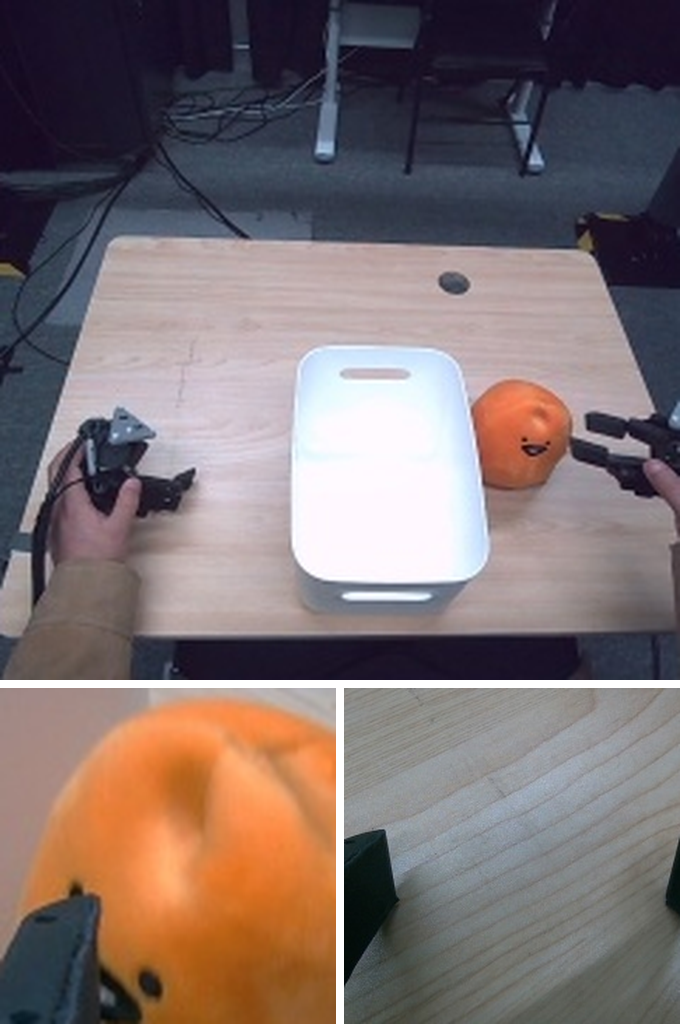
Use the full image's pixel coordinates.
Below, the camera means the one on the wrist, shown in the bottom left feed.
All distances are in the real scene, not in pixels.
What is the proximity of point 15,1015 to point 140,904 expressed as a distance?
5.5 cm

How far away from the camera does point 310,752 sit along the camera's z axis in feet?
0.47

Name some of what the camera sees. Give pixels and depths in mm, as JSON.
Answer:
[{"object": "toy", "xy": [254, 1004], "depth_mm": 126}]

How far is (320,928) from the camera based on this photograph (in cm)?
11.6

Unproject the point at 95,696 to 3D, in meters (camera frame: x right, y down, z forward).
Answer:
(-0.021, -0.046, 0.223)

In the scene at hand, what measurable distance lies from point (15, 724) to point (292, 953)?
0.401 ft

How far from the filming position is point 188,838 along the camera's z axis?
0.13m

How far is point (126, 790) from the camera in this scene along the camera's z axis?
0.14 metres

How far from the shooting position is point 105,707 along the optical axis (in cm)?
22.9

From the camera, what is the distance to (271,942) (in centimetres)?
11.9

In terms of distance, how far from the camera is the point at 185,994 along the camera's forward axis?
5.32 inches

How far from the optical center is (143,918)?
0.12m

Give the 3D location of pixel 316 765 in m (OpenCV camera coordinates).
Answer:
(0.028, -0.017, 0.144)
